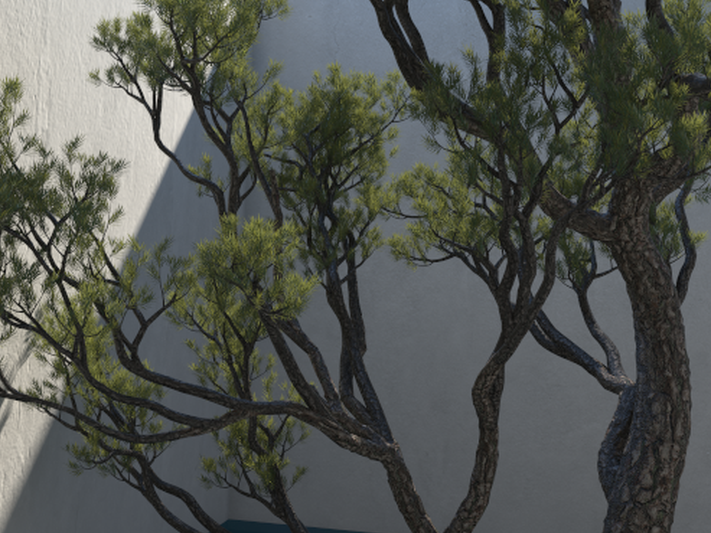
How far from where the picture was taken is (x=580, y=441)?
6093 millimetres

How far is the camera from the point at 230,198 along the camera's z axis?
113 inches

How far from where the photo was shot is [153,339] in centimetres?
487

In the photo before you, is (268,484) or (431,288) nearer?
(268,484)

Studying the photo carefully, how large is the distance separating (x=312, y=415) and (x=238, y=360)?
58cm

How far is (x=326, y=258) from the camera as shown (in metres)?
3.66

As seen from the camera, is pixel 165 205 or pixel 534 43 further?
pixel 165 205

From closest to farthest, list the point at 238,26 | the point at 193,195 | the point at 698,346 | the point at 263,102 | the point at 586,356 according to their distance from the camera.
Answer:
the point at 238,26 < the point at 263,102 < the point at 586,356 < the point at 193,195 < the point at 698,346

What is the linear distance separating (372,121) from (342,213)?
0.99ft

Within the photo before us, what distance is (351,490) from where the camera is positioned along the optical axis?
623 centimetres

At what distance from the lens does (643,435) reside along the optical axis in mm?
3171

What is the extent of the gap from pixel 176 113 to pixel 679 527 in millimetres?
2996

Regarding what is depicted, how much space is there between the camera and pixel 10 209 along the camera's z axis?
2353 mm

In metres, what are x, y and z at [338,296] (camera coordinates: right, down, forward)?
(-0.05, 0.08, 3.54)

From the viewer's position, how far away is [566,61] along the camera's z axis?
2.75 m

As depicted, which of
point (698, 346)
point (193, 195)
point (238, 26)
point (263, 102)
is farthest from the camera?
point (698, 346)

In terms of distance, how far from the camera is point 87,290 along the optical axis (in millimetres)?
2473

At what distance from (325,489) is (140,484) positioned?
2.89 m

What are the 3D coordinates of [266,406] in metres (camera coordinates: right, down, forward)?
(-0.21, 0.32, 2.92)

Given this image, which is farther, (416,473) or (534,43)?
(416,473)

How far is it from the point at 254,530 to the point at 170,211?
1987mm

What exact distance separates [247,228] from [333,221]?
0.95m

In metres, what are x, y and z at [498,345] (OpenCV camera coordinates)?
(0.32, 0.18, 2.92)
